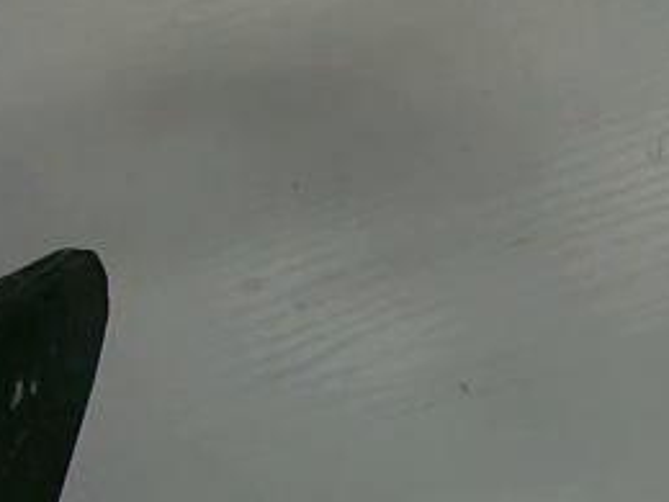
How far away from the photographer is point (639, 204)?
9.78 inches

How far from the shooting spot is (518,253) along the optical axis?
10.02 inches

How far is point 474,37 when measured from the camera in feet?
0.79

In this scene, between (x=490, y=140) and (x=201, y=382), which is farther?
(x=201, y=382)

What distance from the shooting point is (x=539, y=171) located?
248 millimetres

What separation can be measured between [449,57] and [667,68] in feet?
0.18

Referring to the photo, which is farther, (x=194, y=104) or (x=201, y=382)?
(x=201, y=382)

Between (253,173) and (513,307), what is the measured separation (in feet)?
0.24

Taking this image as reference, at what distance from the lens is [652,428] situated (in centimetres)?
26.5

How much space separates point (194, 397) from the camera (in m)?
0.27

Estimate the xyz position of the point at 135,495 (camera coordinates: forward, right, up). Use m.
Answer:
(0.281, -0.052, -0.065)

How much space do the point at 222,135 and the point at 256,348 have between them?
5.6 cm

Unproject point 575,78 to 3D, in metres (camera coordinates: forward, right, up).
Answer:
(0.241, 0.059, 0.042)

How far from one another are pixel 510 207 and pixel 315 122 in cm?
5.3

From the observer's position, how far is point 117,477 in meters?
0.28

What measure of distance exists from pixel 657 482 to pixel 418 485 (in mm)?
65

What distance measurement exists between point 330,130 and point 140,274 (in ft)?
0.20

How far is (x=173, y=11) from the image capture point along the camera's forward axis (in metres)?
0.24

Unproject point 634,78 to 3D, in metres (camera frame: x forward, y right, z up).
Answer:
(0.240, 0.074, 0.042)

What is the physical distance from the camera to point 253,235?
0.847ft
